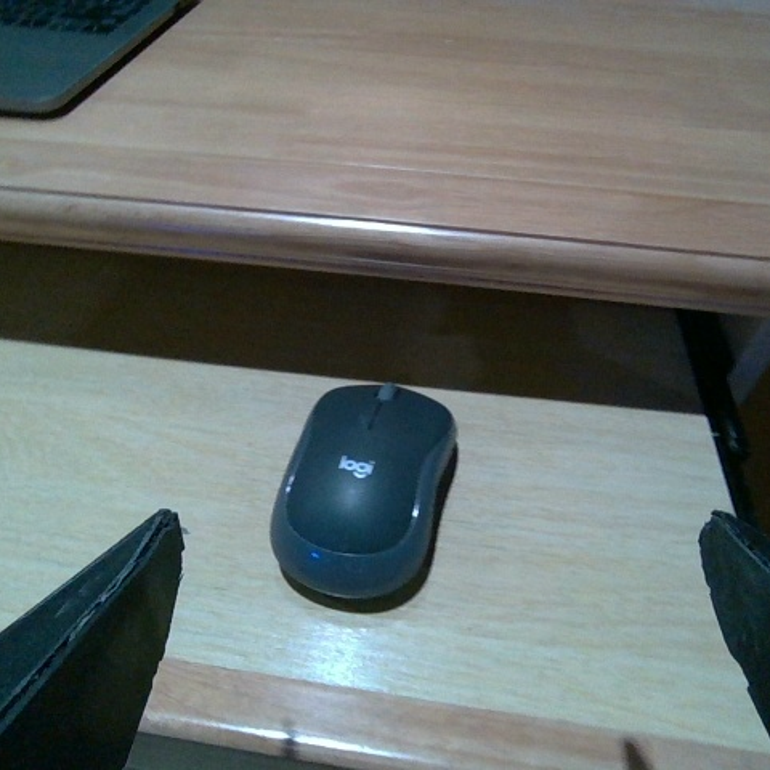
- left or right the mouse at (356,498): left
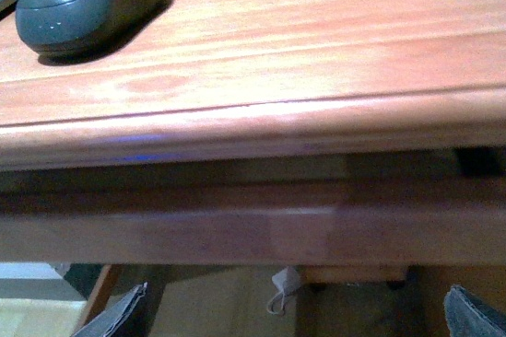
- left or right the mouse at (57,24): left
